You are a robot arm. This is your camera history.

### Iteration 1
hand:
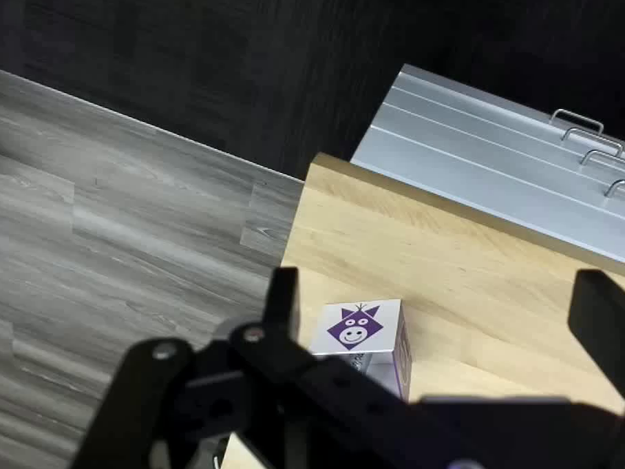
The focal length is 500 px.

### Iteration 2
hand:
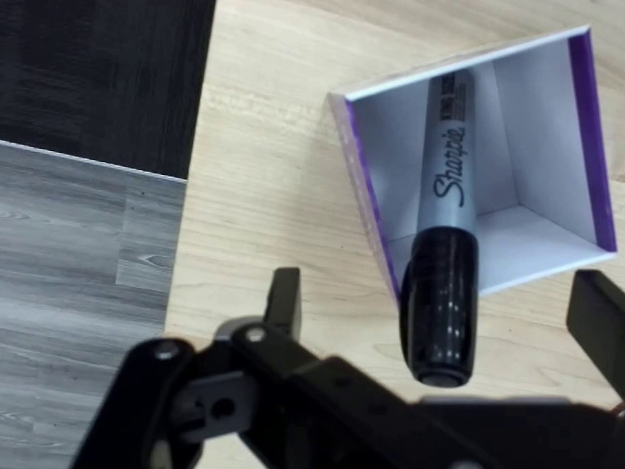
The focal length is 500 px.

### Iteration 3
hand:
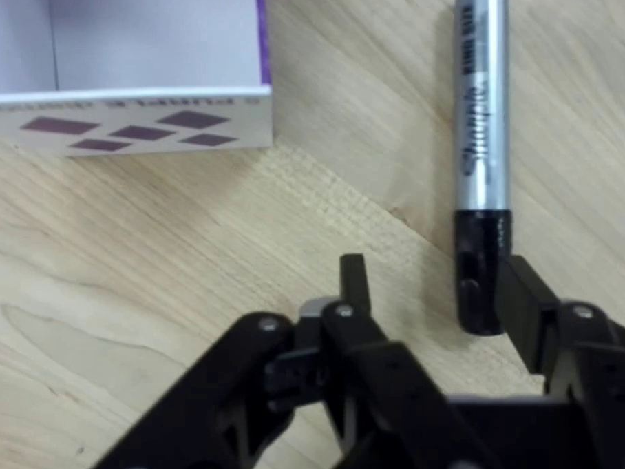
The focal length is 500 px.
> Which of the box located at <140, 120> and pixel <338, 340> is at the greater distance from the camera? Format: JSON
{"value": "box located at <140, 120>"}
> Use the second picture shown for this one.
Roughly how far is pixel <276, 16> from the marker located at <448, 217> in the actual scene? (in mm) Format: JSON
{"value_mm": 121}
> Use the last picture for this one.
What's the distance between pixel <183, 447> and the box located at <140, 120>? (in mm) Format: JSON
{"value_mm": 93}
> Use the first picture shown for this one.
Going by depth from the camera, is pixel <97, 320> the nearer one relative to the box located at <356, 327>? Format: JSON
{"value": false}
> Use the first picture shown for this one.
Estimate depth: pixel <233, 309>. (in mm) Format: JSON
{"value_mm": 1652}
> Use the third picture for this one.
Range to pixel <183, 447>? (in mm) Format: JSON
{"value_mm": 84}
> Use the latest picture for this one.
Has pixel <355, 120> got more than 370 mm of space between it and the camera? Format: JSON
{"value": false}
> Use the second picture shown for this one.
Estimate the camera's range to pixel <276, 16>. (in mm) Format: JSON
{"value_mm": 223}
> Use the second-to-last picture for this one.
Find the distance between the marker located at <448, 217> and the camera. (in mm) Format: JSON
{"value_mm": 170}
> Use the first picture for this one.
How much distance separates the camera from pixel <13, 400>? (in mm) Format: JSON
{"value_mm": 2133}
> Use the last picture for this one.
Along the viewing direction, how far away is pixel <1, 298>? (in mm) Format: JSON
{"value_mm": 196}
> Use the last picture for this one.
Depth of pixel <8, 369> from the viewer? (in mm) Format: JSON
{"value_mm": 197}
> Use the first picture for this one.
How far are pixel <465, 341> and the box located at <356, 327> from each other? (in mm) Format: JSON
{"value_mm": 120}
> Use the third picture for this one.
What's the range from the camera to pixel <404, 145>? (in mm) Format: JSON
{"value_mm": 207}
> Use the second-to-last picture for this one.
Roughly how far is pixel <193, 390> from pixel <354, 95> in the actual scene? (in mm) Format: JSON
{"value_mm": 97}
